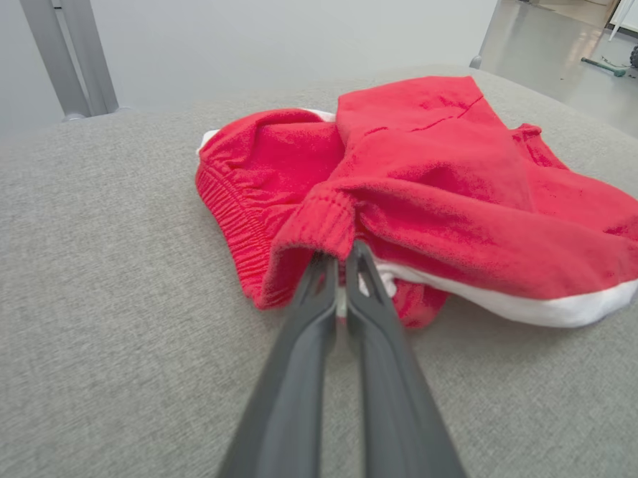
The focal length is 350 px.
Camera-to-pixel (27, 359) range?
The camera sees pixel (27, 359) at a depth of 13.8 centimetres.
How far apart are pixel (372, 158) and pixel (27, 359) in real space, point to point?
The distance separating pixel (372, 158) and pixel (27, 359) is roughly 15.9 centimetres.
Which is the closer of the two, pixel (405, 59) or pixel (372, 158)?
Of pixel (405, 59) and pixel (372, 158), the lower depth value goes to pixel (372, 158).
